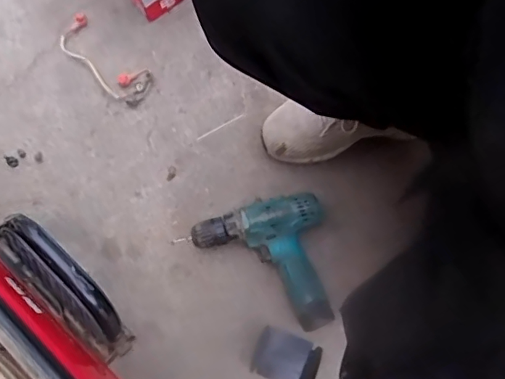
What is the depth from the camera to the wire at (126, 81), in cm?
75.4
